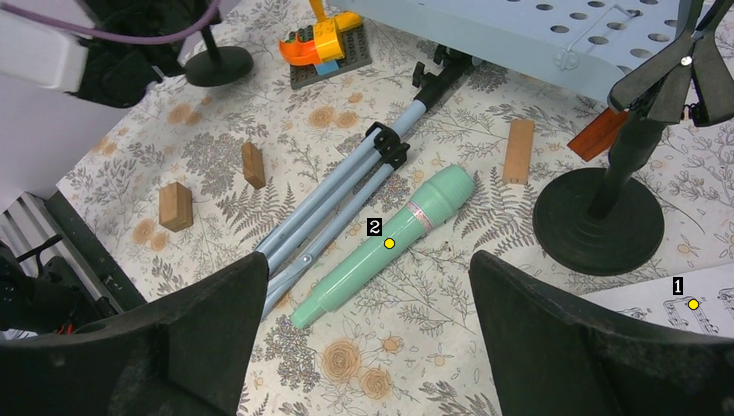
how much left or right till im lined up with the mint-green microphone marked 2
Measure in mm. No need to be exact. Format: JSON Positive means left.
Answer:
{"left_mm": -20}
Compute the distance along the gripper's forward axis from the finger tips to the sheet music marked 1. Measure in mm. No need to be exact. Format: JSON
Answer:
{"result_mm": 58}
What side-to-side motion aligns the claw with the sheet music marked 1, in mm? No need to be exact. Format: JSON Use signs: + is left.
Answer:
{"left_mm": -270}
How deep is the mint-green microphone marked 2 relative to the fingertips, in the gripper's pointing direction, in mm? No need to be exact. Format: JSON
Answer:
{"result_mm": 138}
